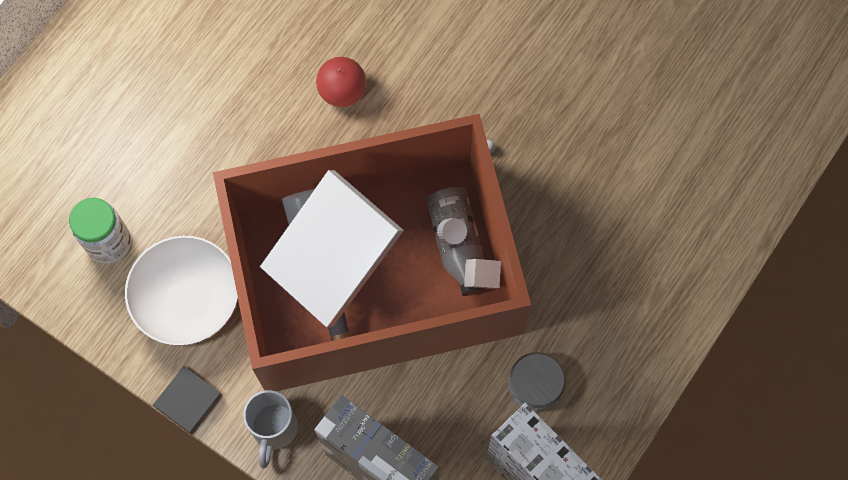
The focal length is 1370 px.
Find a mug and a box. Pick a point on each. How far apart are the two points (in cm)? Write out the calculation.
Mug: pixel (270, 422), depth ≈ 205.0 cm
Box: pixel (331, 248), depth ≈ 194.4 cm
Gap in the image plane ≈ 27.8 cm
Depth gap = 205.0 - 194.4 = 10.6 cm
Total distance = sqrt(gap in the image plane^2 + depth gap^2) = sqrt(27.8^2 + 10.6^2) = 29.8 cm
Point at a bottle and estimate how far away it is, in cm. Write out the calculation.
Location: (465, 249)
Opposite edges: (444, 189), (472, 294)
Apparent size = sqrt((472 - 444)^2 + (294 - 189)^2) = 109 px
Physical size ≈ 16.6 cm
Depth = focal length * physical size / apparent size = 1370 * 16.6 / 109 = 208.6 cm
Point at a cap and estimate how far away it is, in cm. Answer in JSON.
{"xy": [452, 231], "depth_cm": 203.8}
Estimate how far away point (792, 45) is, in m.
2.241
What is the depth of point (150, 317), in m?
2.088
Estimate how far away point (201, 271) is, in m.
2.121
